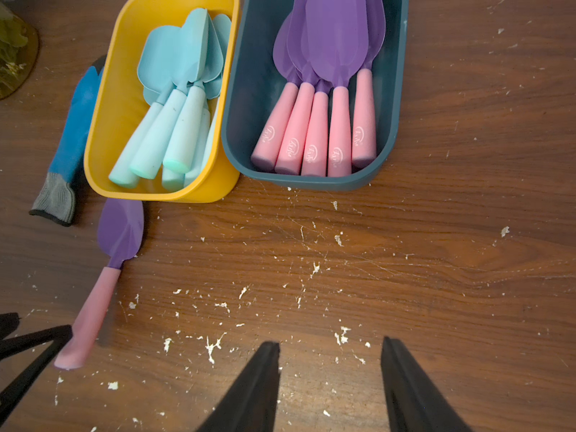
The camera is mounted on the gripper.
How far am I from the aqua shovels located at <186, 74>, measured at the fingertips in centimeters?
33.7

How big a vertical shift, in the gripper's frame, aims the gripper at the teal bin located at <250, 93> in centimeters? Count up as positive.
8.3

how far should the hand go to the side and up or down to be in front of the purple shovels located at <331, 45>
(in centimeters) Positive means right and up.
0.8, 12.7

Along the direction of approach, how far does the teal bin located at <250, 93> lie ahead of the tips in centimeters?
23.1

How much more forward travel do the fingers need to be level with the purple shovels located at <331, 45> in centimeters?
25.6

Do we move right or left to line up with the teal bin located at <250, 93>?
left

